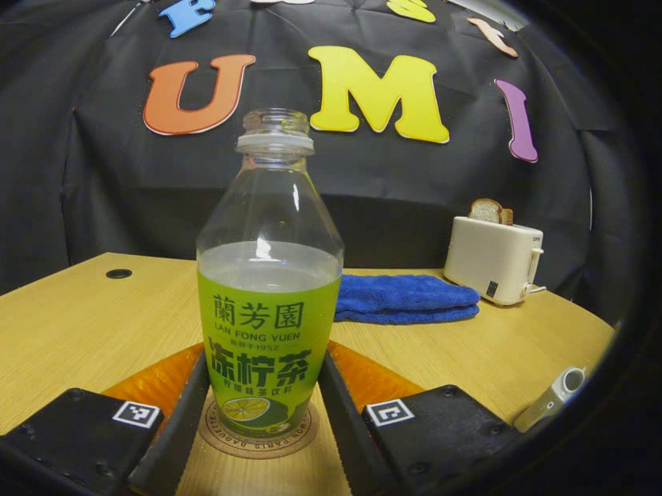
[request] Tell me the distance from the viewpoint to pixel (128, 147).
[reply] 16.3 in
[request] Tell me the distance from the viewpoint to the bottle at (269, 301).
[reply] 3.2 in
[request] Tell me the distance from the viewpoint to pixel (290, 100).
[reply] 18.1 in
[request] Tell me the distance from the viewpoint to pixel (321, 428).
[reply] 5.5 in
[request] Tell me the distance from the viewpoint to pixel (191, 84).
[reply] 16.5 in
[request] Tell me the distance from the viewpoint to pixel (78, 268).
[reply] 12.6 in
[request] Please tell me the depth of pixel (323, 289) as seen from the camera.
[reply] 3.6 in
